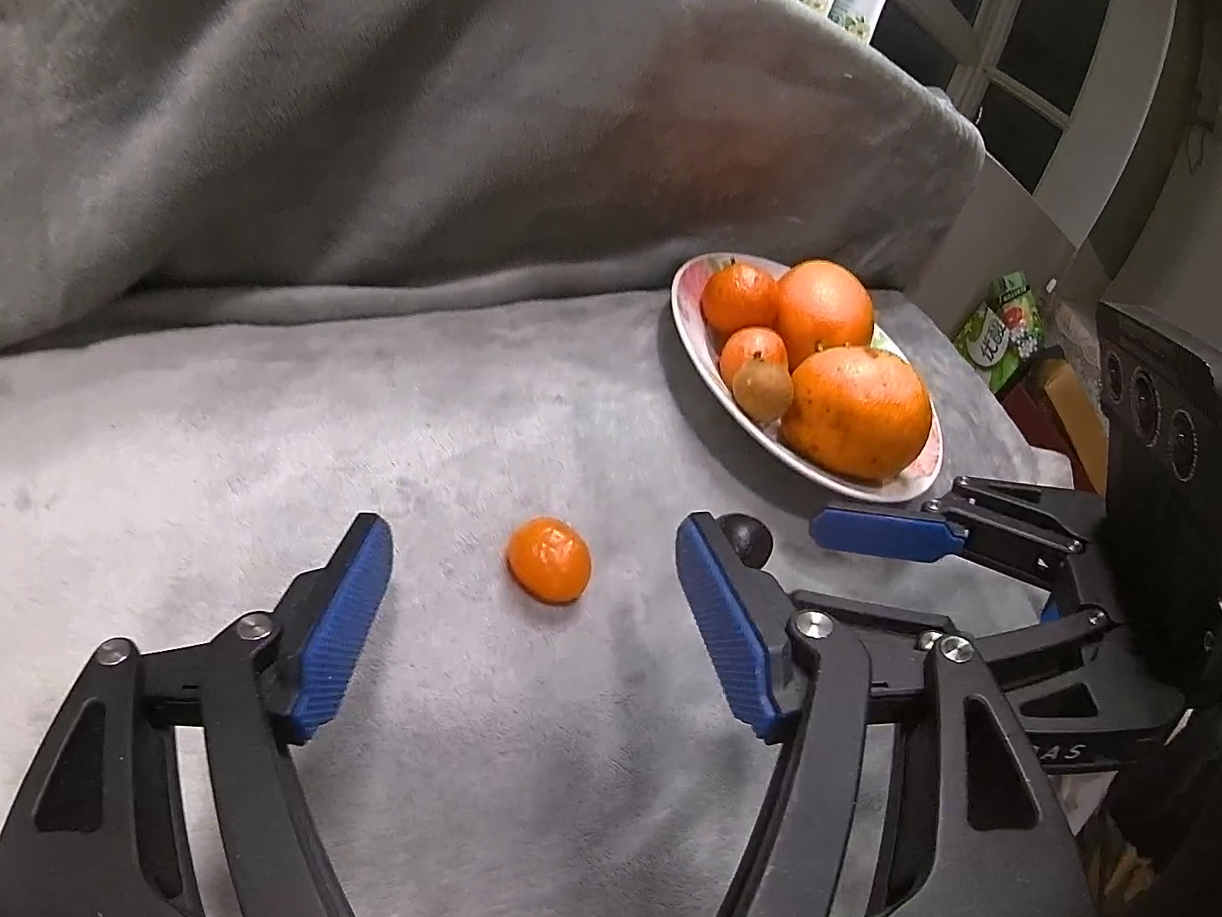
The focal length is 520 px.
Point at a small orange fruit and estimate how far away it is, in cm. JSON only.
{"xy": [547, 554], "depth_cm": 15.3}
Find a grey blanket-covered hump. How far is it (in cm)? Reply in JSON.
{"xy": [424, 77], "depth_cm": 17.8}
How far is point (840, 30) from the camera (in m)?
0.214
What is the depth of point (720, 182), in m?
0.266
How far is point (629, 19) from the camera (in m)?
0.174
